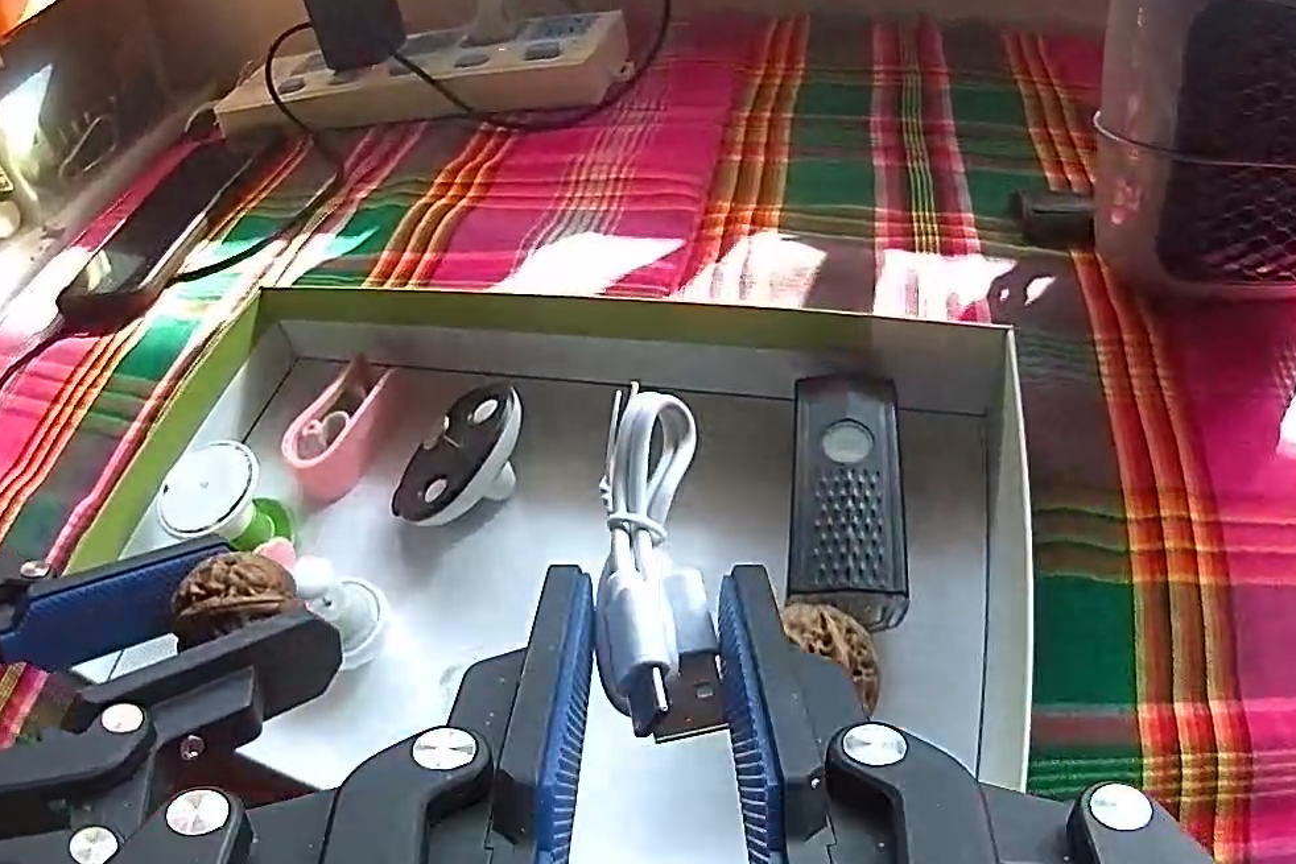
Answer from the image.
(1) A pointer held at the walnut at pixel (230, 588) should indicate the dark remote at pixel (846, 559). Which way in the image does it aim horizontally, right or left?
Solution: right
(2) Sliding the dark remote away from the walnut? Push it right or left, as the camera sees it?
Solution: right
